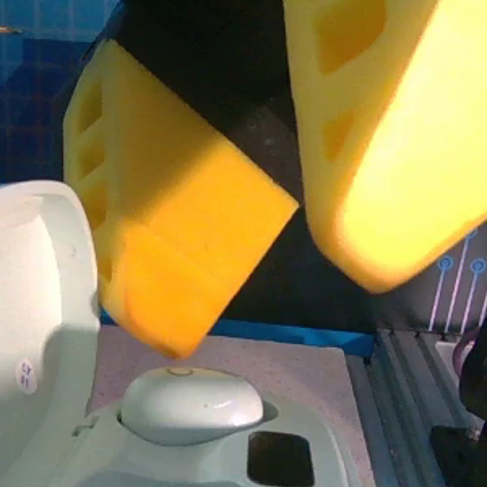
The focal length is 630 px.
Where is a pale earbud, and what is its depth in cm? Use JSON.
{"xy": [192, 406], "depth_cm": 8.8}
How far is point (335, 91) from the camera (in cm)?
7.7
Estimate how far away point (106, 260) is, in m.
0.113
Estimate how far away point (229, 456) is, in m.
0.082
